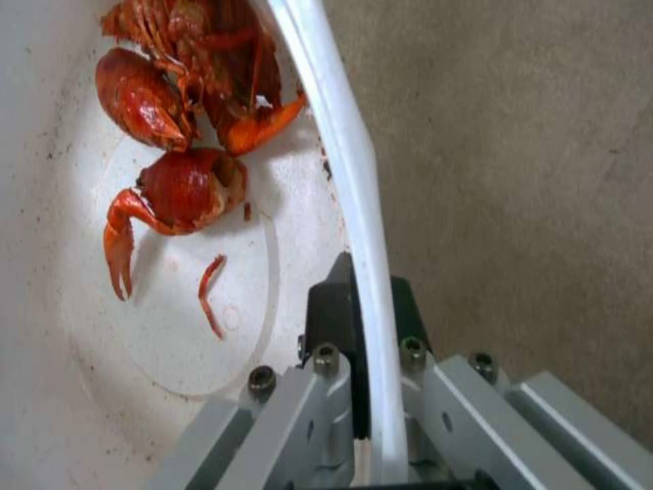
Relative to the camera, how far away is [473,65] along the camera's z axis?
63.6cm

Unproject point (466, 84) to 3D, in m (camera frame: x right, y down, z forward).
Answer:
(0.271, -0.240, 0.647)

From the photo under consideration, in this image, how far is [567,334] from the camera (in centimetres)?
67.8

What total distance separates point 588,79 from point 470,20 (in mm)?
214

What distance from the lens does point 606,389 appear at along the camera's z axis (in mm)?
653

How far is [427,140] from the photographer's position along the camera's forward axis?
70.1 cm

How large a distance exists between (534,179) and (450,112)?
0.19m

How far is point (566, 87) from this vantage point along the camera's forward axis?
582 millimetres

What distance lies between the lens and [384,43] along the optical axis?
2.261 ft

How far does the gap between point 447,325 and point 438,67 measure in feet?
1.40

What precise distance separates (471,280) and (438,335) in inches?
5.02

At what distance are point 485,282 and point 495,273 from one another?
0.085 ft

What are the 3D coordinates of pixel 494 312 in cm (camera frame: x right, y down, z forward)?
(36.4, 10.7, 72.4)

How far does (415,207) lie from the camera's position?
0.74 meters

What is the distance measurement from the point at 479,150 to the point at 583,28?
0.21 m

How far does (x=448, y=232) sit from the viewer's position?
726 millimetres

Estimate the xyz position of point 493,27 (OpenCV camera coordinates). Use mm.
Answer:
(306, -306, 609)

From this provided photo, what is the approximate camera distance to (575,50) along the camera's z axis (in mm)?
567
